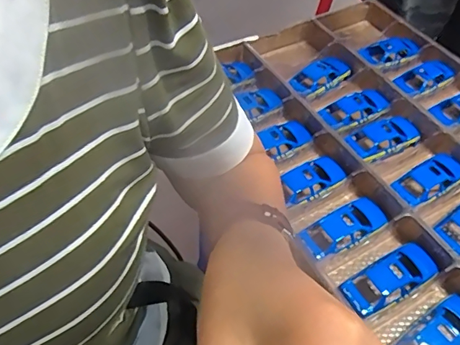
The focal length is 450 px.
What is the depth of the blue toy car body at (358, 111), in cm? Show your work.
Edges: (328, 124), (381, 94)
Actual span ≈ 9.6 cm
Span in the image = √((381 − 328)² + (124 − 94)²) = 61 px
Distance from the camera = focal length × actual span / span in the image = 450 × 9.6 / 61 = 70.8 cm
